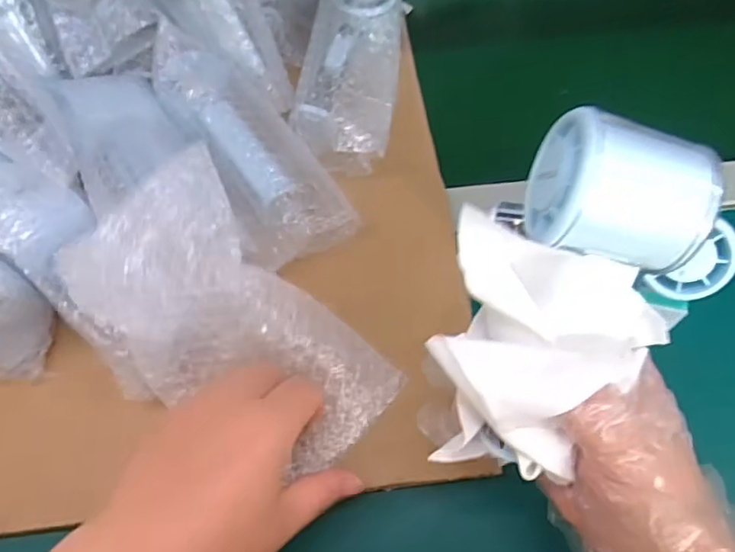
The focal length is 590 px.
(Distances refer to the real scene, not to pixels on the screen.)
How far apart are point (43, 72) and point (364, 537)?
411 millimetres

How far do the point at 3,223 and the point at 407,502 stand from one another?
30.5 cm

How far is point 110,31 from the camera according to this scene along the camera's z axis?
0.431 metres

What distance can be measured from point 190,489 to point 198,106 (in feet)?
0.885

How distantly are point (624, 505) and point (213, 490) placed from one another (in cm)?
17.4

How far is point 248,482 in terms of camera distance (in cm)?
27.4

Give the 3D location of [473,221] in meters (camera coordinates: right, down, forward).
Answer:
(0.043, -0.022, 0.240)

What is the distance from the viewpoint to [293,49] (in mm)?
522

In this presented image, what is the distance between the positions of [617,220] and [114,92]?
37.1 centimetres

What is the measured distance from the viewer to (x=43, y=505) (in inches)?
13.75

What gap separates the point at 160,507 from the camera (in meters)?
0.260

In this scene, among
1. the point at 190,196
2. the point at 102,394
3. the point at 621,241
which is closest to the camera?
the point at 621,241

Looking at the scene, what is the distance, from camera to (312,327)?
1.168ft

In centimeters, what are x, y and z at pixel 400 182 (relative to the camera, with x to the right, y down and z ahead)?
(2.6, -7.2, 45.8)

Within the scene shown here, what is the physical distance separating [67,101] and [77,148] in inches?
1.72

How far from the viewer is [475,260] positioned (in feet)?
0.803

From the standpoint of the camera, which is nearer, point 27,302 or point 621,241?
point 621,241

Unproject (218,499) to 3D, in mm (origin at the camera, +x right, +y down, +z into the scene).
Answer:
(-67, 101, 267)

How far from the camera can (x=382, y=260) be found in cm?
44.6

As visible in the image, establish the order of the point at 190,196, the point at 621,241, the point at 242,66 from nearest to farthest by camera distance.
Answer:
the point at 621,241
the point at 190,196
the point at 242,66

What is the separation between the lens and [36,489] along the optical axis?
353 mm
